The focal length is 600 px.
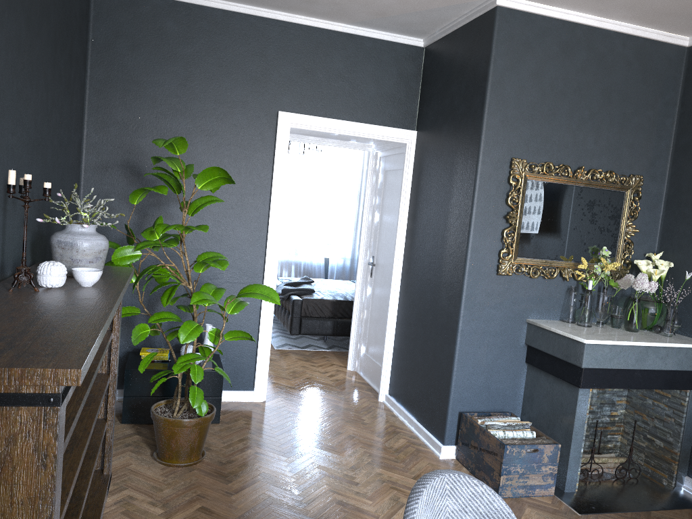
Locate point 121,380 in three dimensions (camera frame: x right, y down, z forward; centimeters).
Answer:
(-169, 83, 450)

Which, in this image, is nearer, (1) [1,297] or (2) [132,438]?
(1) [1,297]

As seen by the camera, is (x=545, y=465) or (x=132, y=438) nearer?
(x=545, y=465)

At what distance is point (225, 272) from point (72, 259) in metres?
2.05

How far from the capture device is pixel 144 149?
4350 millimetres

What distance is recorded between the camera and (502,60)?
3.81 metres

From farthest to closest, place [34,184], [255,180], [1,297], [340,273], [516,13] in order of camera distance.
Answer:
[340,273], [255,180], [516,13], [34,184], [1,297]

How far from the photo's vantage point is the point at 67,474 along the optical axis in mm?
2000

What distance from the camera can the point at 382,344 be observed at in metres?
5.39

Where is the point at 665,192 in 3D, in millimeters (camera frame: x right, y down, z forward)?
(2278, -548, 4275)

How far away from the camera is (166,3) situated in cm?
427

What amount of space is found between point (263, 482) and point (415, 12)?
3248 millimetres

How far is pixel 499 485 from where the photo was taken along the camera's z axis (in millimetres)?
3497

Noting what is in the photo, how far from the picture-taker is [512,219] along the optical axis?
3928 mm

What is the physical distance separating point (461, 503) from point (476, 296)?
88.4 inches

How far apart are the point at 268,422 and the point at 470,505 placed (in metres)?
2.71

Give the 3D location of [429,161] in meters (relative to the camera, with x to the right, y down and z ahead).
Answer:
(0.64, -0.82, 4.59)

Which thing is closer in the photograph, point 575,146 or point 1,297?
point 1,297

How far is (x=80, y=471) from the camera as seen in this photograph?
2544 mm

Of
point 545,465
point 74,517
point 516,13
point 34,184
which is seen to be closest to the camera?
point 74,517

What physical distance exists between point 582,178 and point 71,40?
3340 mm

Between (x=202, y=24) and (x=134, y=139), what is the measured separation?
969 mm

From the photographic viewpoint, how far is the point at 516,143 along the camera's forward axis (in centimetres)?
391
